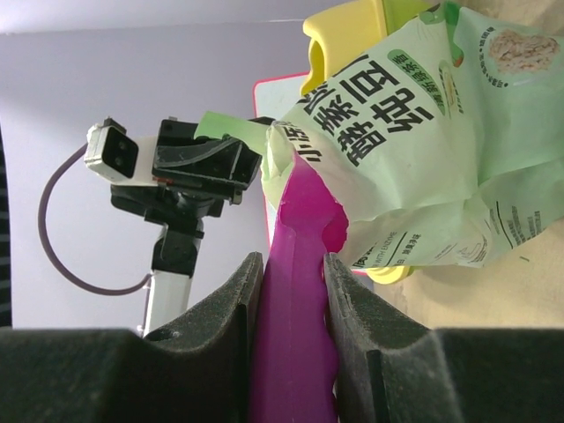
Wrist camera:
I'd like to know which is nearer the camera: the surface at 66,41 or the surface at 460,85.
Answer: The surface at 460,85
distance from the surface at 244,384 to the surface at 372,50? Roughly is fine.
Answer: About 22 centimetres
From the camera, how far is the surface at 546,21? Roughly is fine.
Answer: About 28 centimetres
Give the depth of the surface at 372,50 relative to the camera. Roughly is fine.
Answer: About 24 centimetres
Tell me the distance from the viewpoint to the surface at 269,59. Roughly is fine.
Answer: About 100 centimetres
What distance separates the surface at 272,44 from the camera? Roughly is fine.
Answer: About 100 centimetres
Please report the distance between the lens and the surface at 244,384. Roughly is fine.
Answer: About 8 centimetres
